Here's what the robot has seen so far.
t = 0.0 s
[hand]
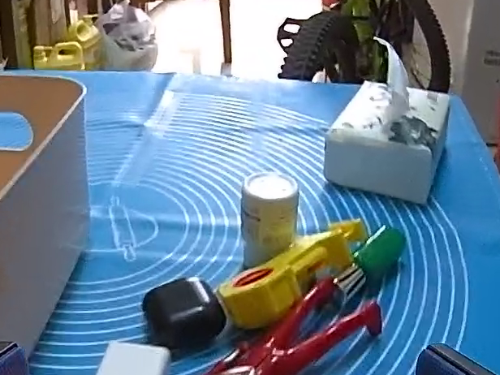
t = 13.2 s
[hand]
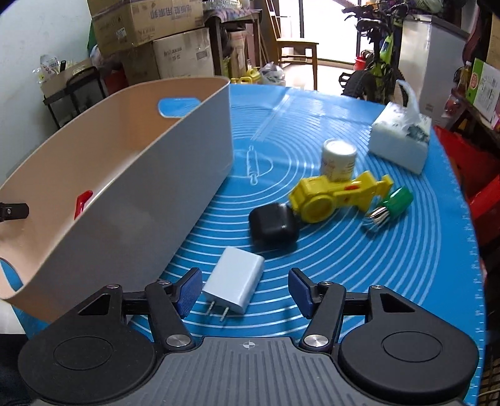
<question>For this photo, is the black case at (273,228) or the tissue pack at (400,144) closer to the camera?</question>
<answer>the black case</answer>
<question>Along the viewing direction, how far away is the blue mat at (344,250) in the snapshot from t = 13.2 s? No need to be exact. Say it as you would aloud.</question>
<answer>two hundred four millimetres</answer>
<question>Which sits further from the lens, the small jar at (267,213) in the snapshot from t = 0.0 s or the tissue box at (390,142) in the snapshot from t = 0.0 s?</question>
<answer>the tissue box</answer>
